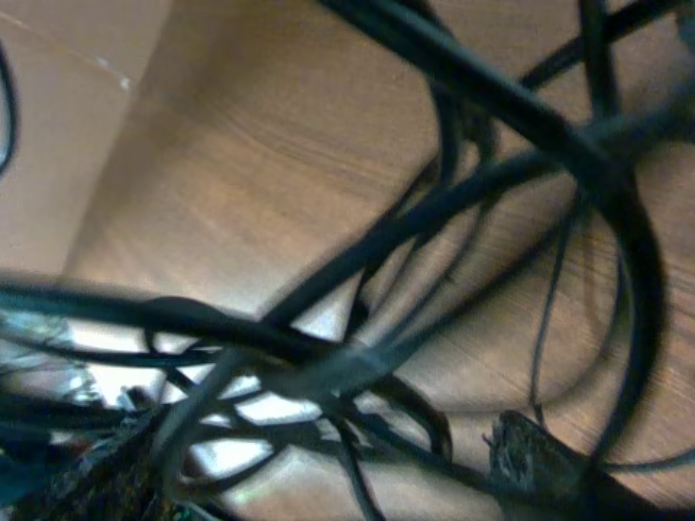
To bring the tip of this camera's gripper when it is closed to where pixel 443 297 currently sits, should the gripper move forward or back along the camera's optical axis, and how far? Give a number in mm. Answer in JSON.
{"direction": "forward", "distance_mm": 237}

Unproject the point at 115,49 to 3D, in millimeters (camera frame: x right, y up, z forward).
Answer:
(-360, 327, 717)

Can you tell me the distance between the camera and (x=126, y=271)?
64.7 cm

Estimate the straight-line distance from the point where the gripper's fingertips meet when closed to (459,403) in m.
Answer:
0.233

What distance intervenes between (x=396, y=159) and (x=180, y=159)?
1.163ft

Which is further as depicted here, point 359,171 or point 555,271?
point 359,171

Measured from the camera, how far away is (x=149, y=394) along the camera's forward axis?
540mm

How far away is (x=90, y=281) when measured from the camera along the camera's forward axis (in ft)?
2.356

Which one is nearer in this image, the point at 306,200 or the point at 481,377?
the point at 481,377

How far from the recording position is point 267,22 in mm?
557

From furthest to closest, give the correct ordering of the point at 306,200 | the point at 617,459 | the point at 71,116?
the point at 71,116
the point at 306,200
the point at 617,459

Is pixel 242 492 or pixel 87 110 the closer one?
pixel 242 492

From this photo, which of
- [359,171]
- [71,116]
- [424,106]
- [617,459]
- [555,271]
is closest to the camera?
[617,459]

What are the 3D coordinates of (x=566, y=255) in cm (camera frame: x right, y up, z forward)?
(13.3, 0.3, 28.5)

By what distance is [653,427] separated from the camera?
240 mm

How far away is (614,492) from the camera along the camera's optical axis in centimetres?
6.2

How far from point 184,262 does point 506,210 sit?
0.386m

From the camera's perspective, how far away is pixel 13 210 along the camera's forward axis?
0.718 m

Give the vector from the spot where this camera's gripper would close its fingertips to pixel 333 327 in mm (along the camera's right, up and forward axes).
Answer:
(-10, -21, 294)

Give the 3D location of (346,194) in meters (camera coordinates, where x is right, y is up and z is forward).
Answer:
(-0.001, 0.058, 0.413)

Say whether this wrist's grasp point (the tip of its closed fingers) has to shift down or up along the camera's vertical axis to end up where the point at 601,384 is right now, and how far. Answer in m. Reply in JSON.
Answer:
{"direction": "down", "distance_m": 0.034}

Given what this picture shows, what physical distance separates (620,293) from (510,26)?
21.1cm

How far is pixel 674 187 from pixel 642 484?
0.517ft

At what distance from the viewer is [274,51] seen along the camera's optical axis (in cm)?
53.4

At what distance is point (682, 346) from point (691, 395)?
0.024 metres

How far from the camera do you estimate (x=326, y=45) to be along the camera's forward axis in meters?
0.477

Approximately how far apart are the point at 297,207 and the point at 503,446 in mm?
378
